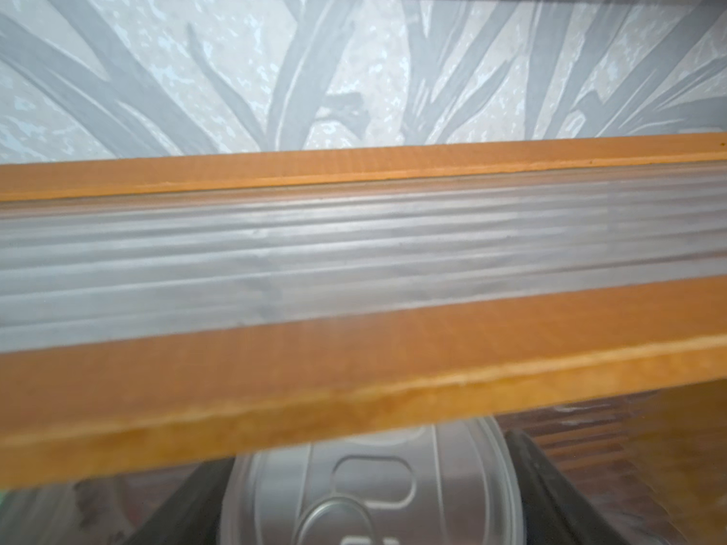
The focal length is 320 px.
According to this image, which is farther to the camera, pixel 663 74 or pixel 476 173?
pixel 663 74

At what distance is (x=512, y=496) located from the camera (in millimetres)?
81

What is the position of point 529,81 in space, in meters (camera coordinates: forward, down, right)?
(0.309, -0.175, 0.163)

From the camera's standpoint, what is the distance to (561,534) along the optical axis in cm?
6.4

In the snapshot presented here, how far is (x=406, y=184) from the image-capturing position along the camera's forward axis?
11.7 centimetres

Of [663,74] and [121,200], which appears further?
[663,74]

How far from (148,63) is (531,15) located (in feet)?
1.056

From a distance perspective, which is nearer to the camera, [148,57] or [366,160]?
[366,160]

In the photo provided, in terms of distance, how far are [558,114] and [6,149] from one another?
0.505 metres

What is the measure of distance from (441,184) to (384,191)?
21 millimetres

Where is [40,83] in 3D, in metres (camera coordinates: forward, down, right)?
(0.252, -0.135, -0.245)

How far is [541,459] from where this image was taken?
0.079 meters

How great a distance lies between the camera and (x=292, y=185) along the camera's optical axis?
11.6cm

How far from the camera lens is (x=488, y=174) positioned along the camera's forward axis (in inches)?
4.88

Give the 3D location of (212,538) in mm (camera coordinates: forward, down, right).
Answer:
(78, 58, -35)

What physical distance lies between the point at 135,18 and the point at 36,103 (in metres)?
0.103

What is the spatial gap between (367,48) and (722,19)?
1.166 feet

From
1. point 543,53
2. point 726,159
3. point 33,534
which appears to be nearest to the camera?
point 33,534

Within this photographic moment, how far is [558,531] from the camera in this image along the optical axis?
0.212 feet

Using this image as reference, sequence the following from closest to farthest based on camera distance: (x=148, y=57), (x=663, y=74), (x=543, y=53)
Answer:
(x=148, y=57) < (x=543, y=53) < (x=663, y=74)

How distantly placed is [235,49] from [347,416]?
0.298 metres

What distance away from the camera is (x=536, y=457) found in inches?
3.10

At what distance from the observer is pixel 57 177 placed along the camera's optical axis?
114 mm
